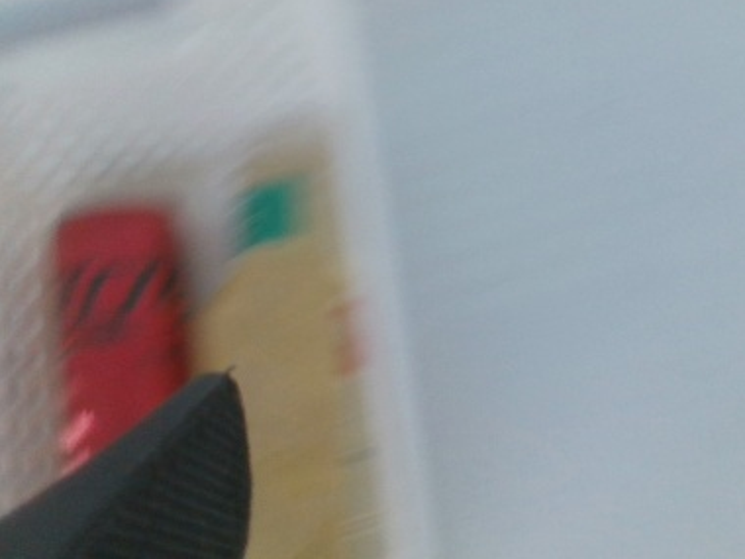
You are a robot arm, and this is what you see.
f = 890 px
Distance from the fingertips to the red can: 289 millimetres.
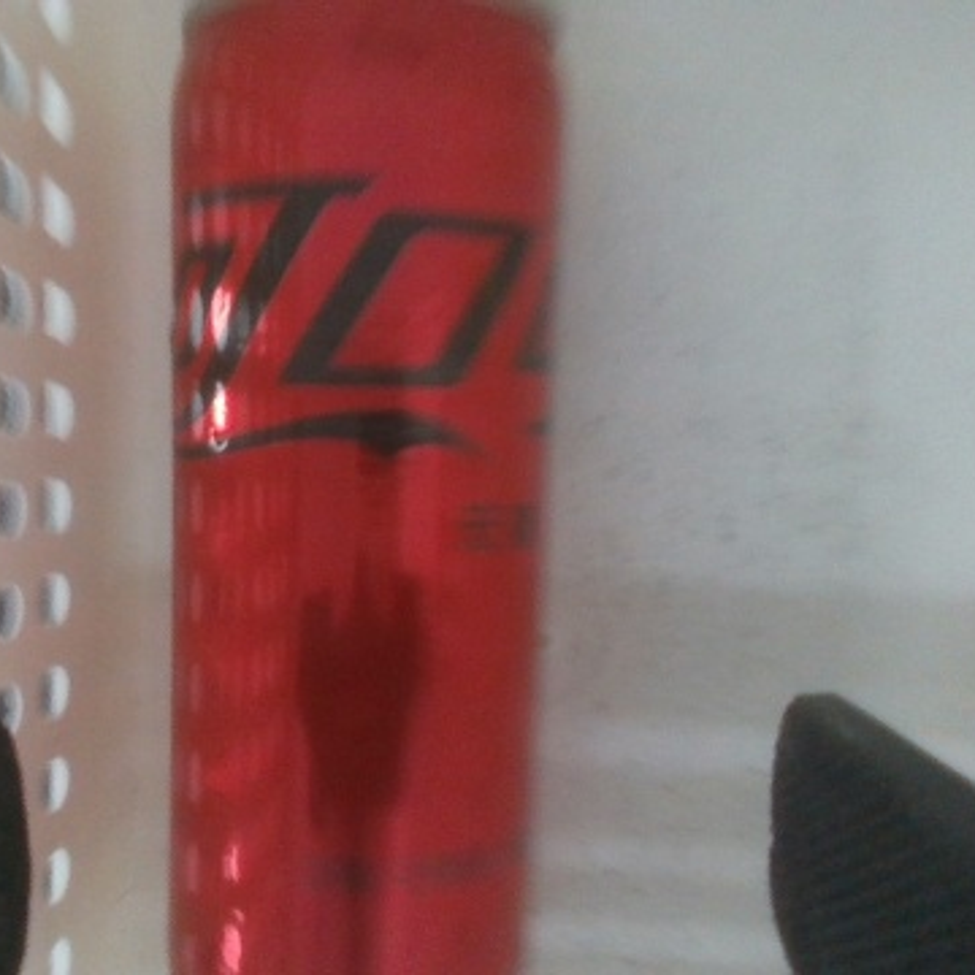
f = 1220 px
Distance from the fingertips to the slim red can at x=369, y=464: 46 millimetres.
